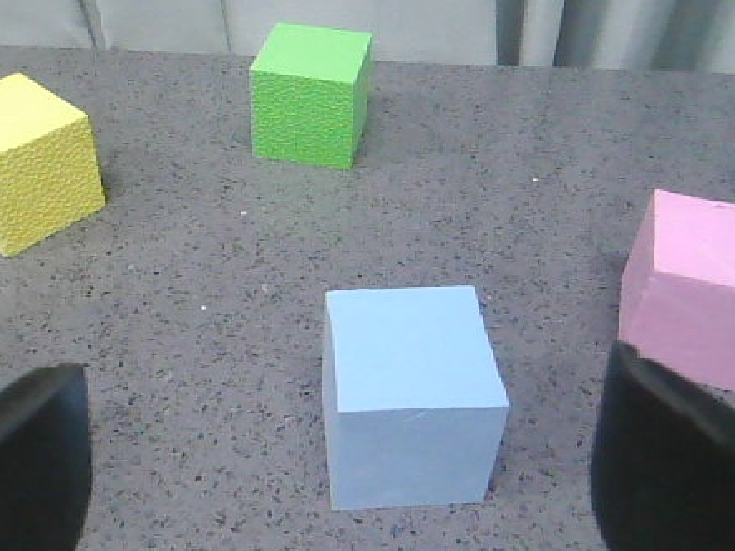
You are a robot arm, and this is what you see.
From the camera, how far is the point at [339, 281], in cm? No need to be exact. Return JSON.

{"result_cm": 41}

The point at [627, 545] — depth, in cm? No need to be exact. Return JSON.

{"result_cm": 10}

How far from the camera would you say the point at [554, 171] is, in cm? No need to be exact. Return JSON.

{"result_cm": 50}

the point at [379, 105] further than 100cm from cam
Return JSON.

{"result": false}

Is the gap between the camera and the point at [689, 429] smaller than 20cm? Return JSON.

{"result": true}

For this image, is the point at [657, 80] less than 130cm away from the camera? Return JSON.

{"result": true}

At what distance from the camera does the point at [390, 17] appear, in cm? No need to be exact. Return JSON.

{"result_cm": 57}

